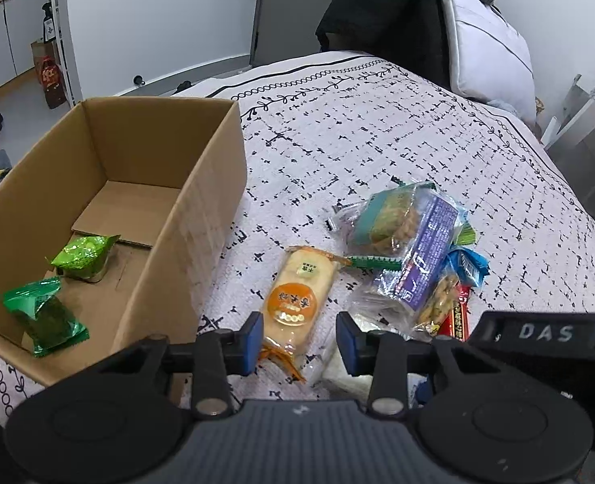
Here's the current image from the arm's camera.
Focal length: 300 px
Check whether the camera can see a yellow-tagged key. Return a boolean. False
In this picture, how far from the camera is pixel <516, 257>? 26.0 cm.
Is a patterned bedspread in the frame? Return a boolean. True
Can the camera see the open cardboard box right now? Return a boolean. True
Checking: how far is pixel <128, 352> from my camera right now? The camera is 7.8 cm from pixel <128, 352>.
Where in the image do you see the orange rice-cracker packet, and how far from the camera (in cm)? <299, 296>, 18.5 cm
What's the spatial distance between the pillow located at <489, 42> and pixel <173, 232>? The distance is about 67.9 cm.
